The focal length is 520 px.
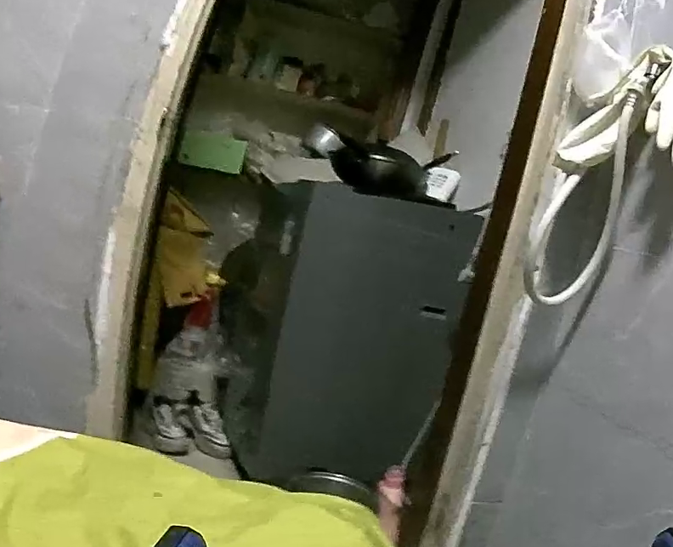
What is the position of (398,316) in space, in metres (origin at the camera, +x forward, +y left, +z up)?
(1.318, -0.159, -0.108)

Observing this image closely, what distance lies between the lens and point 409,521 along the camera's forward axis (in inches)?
43.80

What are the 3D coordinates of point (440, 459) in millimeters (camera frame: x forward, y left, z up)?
(1051, -220, -398)

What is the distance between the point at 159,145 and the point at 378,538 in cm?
66.3

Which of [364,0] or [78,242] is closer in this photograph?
[78,242]

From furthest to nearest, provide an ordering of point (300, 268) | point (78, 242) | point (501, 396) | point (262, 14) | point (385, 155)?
point (262, 14), point (385, 155), point (300, 268), point (501, 396), point (78, 242)

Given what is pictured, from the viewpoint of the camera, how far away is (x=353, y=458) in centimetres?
132.0

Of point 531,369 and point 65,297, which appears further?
point 531,369

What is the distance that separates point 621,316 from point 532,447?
1.115 feet

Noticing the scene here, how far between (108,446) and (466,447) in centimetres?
76.6

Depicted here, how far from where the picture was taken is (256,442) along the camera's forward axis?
1.278m

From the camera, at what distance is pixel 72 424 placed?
0.776 m

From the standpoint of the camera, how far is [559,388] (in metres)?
0.947

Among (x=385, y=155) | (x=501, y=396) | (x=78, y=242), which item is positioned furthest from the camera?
(x=385, y=155)

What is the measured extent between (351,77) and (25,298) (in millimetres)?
1700

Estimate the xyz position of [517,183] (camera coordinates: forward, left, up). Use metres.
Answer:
(1.001, -0.357, 0.192)

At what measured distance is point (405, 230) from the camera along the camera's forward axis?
1295 millimetres

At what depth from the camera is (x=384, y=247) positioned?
4.209 ft

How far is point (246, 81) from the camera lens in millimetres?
1990

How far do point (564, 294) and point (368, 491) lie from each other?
68.7cm

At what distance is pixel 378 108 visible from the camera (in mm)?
2140

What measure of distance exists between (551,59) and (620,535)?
94.6 centimetres

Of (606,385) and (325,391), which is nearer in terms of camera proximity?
(606,385)
